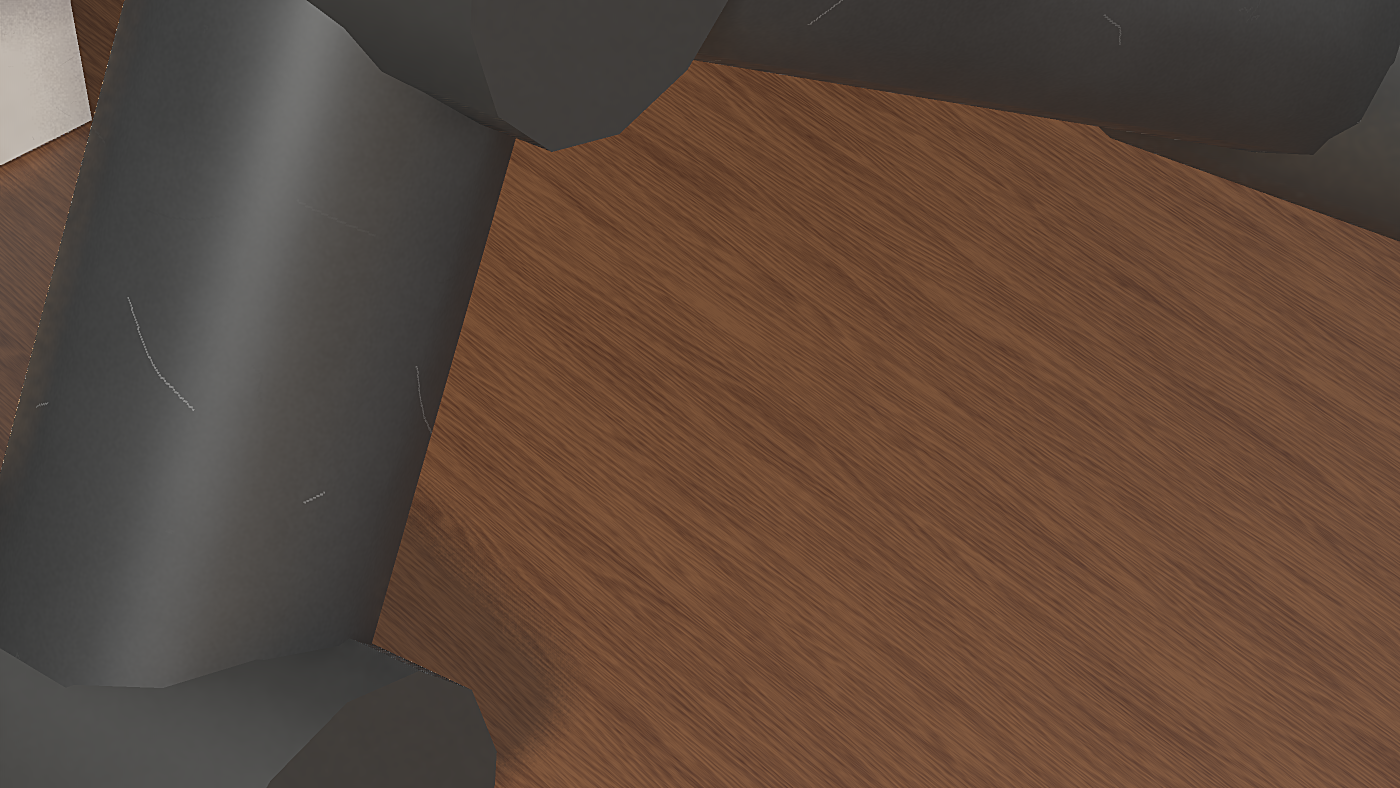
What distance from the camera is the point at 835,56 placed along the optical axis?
61.5 cm

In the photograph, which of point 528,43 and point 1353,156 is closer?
point 528,43

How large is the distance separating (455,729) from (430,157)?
0.290ft

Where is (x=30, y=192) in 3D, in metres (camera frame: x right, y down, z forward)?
(-0.413, -0.124, 2.475)

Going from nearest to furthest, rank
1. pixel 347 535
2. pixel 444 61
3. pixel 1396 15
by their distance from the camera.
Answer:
pixel 444 61 → pixel 347 535 → pixel 1396 15

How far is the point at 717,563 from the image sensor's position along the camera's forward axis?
2.201 metres

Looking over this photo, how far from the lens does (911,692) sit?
2.121m

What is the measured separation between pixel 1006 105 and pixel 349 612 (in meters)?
0.152

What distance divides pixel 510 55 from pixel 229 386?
0.062 m

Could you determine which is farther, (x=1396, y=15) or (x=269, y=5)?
(x=1396, y=15)

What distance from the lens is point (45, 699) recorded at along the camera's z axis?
56.3 cm

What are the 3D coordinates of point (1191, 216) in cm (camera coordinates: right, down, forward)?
(29.5, -10.7, 240.8)

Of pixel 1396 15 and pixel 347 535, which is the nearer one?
pixel 347 535

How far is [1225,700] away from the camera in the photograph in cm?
210.7

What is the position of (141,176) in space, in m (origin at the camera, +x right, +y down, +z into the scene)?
(-0.077, -0.030, 0.553)

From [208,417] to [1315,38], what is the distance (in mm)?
219

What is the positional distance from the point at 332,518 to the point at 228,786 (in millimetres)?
42

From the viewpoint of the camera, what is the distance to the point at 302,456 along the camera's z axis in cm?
55.8

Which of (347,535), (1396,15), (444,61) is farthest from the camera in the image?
(1396,15)

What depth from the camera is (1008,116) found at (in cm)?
248.9

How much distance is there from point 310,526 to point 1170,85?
0.179 m

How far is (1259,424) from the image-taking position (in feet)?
7.436

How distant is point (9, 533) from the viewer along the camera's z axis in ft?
1.871
